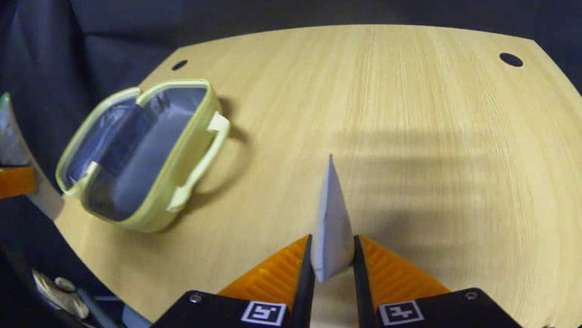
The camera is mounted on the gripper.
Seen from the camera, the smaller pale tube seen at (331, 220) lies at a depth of 5 inches.
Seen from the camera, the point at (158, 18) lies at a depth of 22 inches.
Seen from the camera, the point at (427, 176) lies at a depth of 10 inches.
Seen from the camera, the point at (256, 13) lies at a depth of 20 inches.
